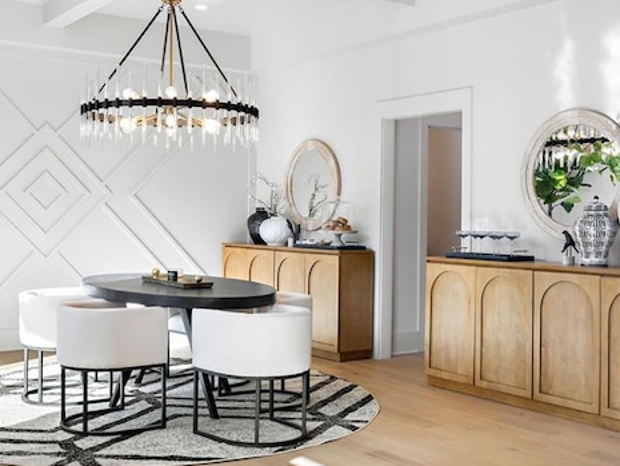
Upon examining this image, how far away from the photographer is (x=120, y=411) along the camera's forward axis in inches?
185

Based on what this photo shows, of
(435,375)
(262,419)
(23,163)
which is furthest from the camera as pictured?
(23,163)

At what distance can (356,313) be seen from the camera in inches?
261

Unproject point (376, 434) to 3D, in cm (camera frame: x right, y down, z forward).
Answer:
(35, 106, 442)

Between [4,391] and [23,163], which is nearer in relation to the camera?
[4,391]

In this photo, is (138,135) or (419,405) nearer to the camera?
(419,405)

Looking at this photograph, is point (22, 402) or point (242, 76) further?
point (242, 76)

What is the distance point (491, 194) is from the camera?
228 inches

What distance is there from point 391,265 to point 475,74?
169cm

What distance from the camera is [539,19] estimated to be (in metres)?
5.48

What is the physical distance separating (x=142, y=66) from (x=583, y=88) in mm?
3858

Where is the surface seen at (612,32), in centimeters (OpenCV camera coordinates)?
(180, -119, 505)

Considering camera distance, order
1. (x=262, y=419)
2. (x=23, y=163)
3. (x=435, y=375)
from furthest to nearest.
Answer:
(x=23, y=163)
(x=435, y=375)
(x=262, y=419)

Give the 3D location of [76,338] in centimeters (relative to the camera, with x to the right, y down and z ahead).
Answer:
(-121, 55, 429)

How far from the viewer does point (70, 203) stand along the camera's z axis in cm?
705

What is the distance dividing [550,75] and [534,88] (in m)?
0.14

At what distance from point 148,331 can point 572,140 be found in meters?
2.83

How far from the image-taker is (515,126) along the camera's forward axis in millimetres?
5624

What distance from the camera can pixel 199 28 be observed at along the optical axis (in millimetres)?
7553

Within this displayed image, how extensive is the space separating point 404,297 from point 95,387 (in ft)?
8.94

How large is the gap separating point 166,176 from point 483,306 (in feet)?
11.3

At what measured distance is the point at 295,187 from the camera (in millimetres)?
7520

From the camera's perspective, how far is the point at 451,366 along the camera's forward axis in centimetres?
556
